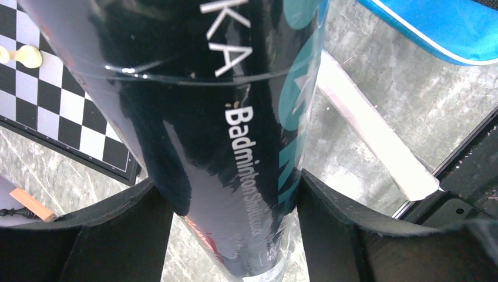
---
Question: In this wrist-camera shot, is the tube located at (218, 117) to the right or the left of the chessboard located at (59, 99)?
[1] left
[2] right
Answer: [2] right

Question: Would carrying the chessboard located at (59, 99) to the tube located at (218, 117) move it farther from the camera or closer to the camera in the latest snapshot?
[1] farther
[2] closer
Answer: [2] closer

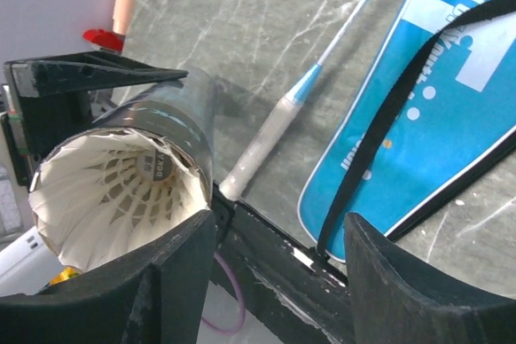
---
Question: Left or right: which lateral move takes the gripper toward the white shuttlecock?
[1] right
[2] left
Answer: [2] left

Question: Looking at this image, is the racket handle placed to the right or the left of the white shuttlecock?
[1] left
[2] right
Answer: [2] right

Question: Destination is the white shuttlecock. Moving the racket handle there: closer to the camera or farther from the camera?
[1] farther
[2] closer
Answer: [2] closer

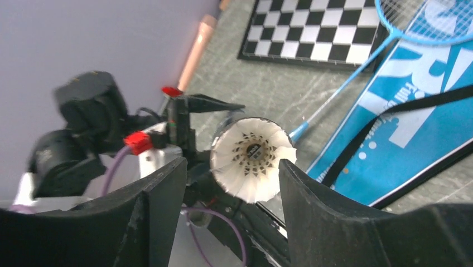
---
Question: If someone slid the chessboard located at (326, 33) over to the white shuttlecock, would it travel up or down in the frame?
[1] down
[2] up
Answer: [1] down

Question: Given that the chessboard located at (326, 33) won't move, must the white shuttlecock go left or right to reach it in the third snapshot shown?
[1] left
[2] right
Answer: [2] right

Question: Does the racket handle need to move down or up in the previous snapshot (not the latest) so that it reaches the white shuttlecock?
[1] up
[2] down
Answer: [2] down

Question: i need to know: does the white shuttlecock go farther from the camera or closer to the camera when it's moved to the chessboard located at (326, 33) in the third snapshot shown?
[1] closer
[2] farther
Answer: [2] farther

